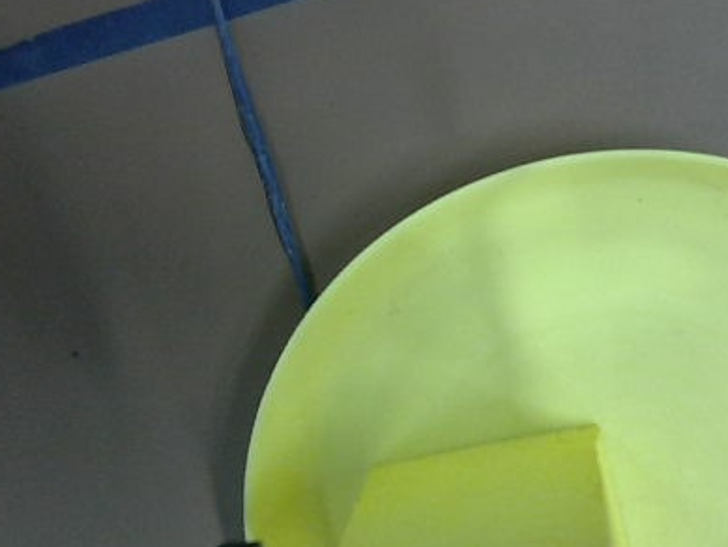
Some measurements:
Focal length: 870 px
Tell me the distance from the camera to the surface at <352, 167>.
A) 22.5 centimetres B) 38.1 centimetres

A

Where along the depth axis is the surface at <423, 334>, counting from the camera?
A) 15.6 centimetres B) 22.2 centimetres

B

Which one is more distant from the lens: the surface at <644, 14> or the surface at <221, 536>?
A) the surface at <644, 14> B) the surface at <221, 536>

B

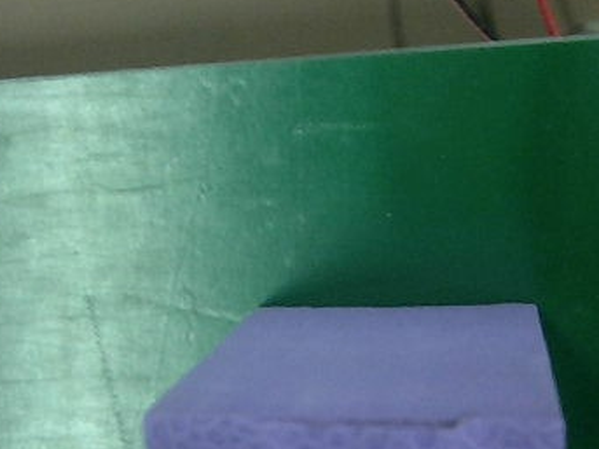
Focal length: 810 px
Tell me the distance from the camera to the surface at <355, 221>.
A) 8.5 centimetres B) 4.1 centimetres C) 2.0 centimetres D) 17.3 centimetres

D

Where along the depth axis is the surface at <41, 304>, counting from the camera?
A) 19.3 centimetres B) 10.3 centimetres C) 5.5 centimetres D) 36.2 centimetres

A

